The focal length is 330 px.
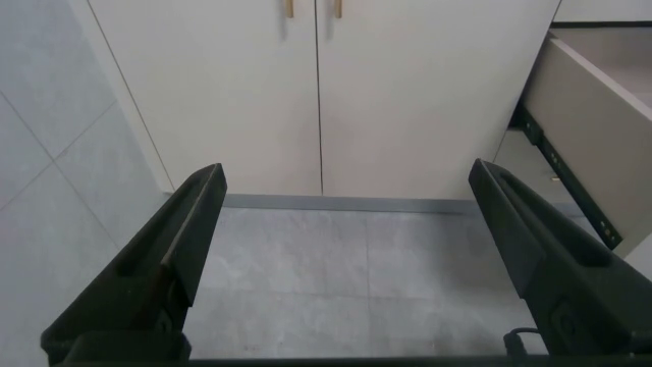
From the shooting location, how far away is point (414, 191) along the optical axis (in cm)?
88.3

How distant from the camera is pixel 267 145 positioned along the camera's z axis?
793 mm

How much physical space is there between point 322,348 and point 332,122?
50.0cm

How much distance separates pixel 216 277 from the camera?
845mm

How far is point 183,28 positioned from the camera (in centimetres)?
60.7

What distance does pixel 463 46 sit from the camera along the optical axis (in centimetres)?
61.2

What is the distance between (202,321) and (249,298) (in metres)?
0.12

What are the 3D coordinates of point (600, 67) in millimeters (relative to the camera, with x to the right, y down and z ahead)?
(532, -229, 634)

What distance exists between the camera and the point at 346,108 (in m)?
0.71

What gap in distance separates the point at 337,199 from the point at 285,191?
6.73 inches

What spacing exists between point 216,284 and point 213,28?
0.59m

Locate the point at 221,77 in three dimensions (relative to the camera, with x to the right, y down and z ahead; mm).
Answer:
(-217, -221, 675)

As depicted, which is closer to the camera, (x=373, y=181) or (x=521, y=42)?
(x=521, y=42)

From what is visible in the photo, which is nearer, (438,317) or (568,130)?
(568,130)

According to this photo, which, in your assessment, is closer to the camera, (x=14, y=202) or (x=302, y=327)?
(x=14, y=202)

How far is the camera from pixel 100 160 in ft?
2.21

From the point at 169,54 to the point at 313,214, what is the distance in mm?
568

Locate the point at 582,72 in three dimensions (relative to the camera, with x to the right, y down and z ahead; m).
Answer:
(0.406, -0.179, 0.518)

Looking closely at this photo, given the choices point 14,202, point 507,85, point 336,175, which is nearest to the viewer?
point 14,202

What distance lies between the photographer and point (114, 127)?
0.71 metres

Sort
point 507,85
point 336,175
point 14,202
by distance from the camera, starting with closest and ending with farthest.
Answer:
1. point 14,202
2. point 507,85
3. point 336,175

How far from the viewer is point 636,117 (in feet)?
1.39

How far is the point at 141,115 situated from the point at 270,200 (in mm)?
416
